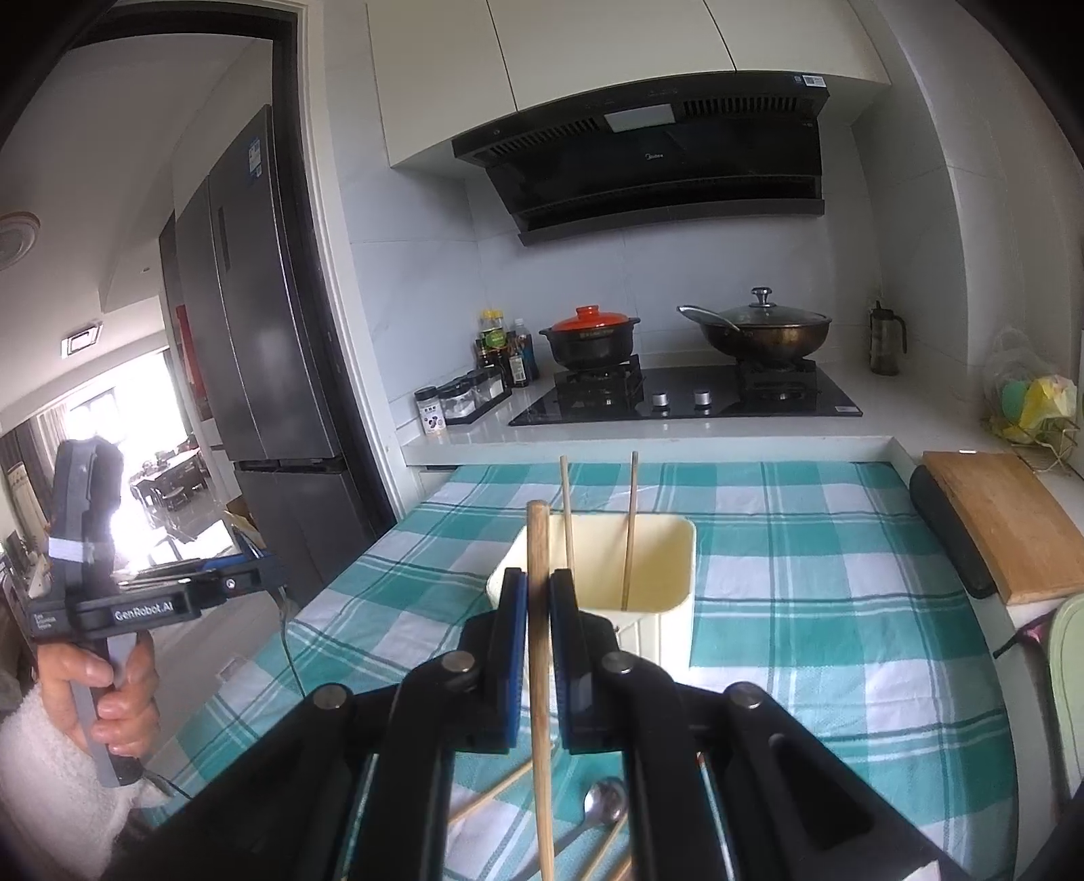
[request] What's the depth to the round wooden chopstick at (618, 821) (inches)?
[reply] 8.6
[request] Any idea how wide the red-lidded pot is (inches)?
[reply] 8.0
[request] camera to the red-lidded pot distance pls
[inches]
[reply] 36.3
